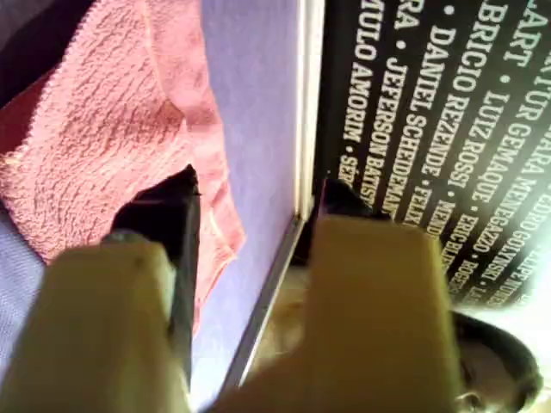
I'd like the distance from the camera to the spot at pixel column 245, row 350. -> about 27.4 inches
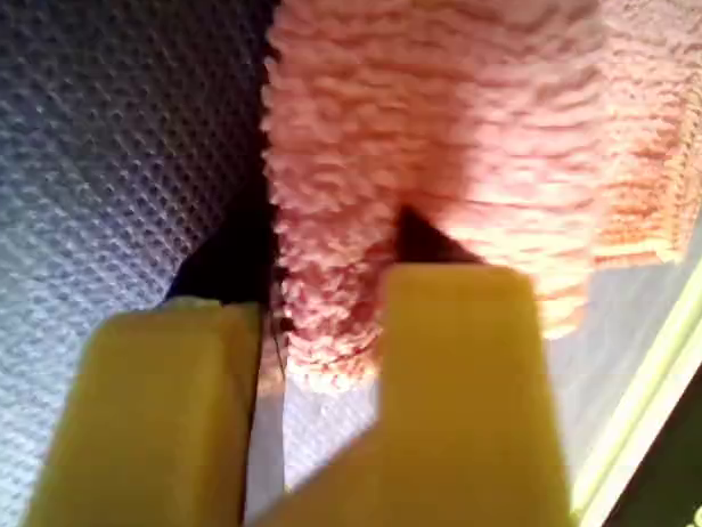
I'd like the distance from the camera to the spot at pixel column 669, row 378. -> about 12.1 inches
